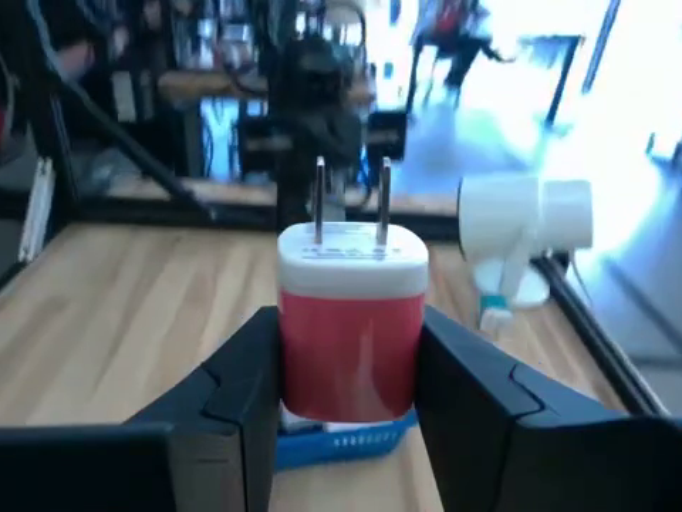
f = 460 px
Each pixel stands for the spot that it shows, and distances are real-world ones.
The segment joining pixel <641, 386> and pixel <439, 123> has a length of 3.58 m.
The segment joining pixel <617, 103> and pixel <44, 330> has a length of 4.45 m.
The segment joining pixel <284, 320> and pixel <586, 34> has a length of 4.56 m.
